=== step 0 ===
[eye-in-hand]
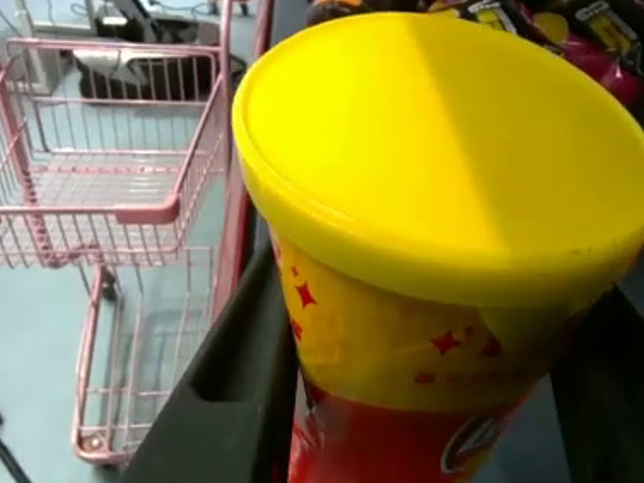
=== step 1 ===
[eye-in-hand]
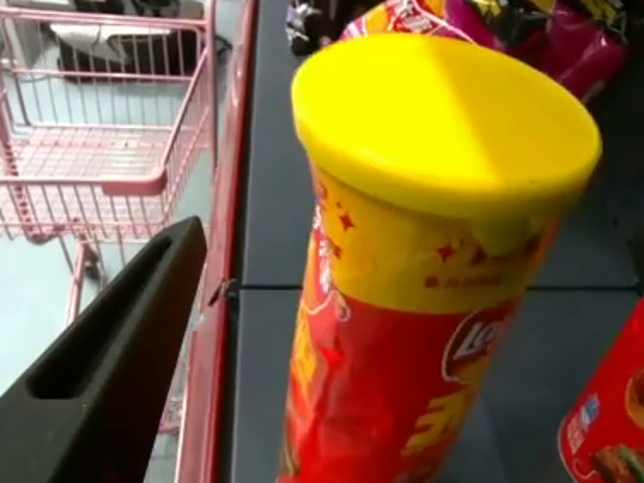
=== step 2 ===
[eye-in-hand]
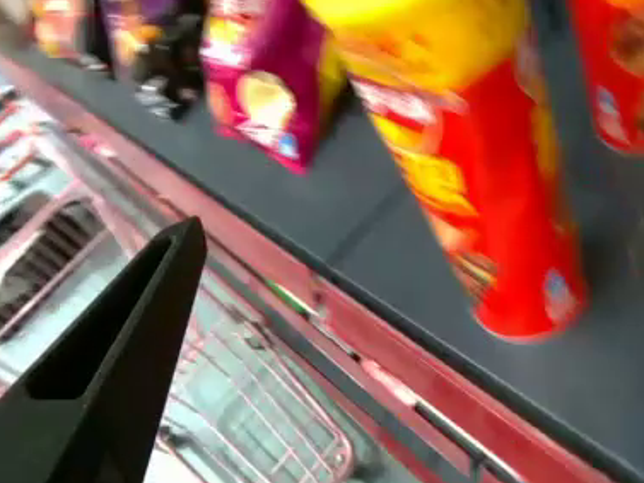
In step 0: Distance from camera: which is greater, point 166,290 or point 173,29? point 173,29
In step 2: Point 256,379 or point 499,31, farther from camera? point 256,379
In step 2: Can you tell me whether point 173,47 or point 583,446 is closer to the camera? point 583,446
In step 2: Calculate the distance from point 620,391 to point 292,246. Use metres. 0.27
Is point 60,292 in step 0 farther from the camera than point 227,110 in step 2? yes
